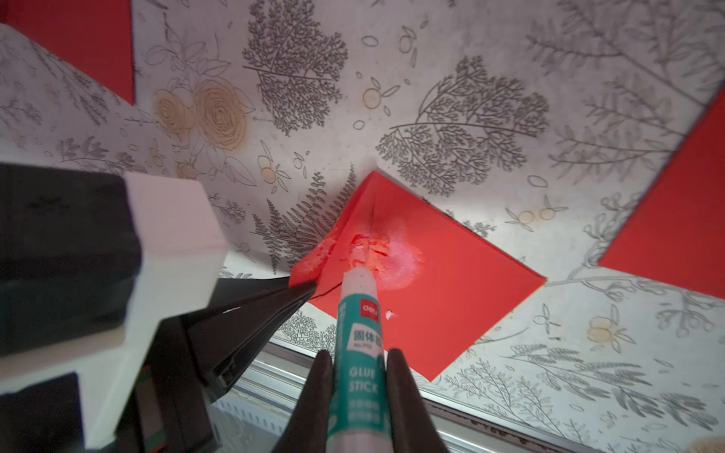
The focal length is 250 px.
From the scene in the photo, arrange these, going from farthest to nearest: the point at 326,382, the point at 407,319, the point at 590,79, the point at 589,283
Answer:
the point at 407,319
the point at 589,283
the point at 590,79
the point at 326,382

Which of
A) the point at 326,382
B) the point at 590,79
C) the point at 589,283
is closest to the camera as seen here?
the point at 326,382

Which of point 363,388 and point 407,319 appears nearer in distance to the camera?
point 363,388

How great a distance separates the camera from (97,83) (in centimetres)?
14.7

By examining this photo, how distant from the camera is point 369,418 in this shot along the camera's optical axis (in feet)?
0.212

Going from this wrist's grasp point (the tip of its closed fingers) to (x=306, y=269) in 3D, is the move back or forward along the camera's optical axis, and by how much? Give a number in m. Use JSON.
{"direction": "forward", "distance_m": 0.052}

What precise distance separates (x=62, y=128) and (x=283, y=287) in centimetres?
18.2

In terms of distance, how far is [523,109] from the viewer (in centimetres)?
9.8

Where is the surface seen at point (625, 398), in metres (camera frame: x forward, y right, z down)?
(0.143, 0.152, 0.093)

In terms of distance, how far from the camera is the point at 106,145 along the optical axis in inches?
6.55

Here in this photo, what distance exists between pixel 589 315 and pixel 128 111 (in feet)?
0.906

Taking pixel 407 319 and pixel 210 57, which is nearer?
pixel 210 57

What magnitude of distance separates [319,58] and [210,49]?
0.058 meters

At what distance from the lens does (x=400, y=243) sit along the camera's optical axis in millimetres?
135

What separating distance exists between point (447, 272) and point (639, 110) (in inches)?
3.68

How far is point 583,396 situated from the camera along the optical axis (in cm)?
15.0

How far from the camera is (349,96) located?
115 mm

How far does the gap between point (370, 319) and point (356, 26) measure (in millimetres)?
107

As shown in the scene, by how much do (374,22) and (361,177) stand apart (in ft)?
0.198

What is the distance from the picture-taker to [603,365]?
0.451ft

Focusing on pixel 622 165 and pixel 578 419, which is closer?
pixel 622 165

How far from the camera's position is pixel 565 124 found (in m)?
0.097

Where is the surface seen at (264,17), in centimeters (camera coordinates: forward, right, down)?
(11.2, -4.2, -8.5)

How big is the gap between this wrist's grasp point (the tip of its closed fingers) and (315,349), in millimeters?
132

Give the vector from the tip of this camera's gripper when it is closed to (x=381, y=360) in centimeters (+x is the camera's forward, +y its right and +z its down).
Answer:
(-1.8, 0.6, -1.2)

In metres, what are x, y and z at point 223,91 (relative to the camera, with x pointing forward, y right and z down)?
(0.132, -0.070, -0.064)

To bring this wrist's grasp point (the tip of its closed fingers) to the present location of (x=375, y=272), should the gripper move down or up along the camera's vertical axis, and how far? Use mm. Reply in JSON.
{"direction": "up", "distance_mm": 24}
